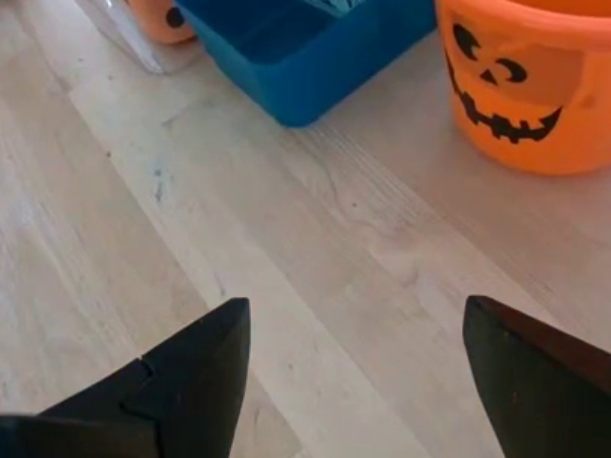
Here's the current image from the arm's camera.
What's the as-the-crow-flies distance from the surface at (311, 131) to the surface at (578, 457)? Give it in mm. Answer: Around 288 mm
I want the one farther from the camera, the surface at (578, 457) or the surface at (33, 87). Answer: The surface at (33, 87)
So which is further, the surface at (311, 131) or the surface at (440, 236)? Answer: The surface at (311, 131)
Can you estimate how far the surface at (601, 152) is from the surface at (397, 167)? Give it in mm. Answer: Around 112 mm
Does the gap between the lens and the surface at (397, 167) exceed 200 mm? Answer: Yes
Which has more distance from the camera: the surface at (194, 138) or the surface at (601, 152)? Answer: The surface at (194, 138)
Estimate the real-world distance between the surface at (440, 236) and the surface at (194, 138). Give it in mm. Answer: Around 190 mm
